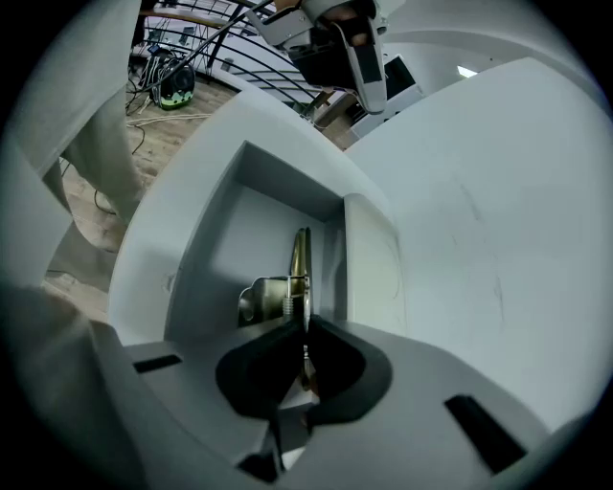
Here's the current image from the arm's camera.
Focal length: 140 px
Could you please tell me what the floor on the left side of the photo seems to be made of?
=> Wood or wood-look planks
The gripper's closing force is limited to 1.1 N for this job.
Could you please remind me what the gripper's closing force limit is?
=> The gripper's closing force is limited to 1.1 N.
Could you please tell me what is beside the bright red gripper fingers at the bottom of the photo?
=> The gripper fingers are actually black rather than bright red, and metallic-looking items are just beyond them.
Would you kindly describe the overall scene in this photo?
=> A wide-angle wrist camera looks down past dark gripper fingers at a pale, open compartment with a few metallic-looking items inside. A smooth white surface fills the right side, and another piece of robotic-looking equipment is at the top. In the background on the left there are cables, a black and green object and a person's light-coloured clothing.
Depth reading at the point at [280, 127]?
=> 231 millimetres
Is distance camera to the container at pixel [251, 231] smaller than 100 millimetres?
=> No
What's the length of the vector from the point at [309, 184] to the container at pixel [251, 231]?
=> 79 millimetres
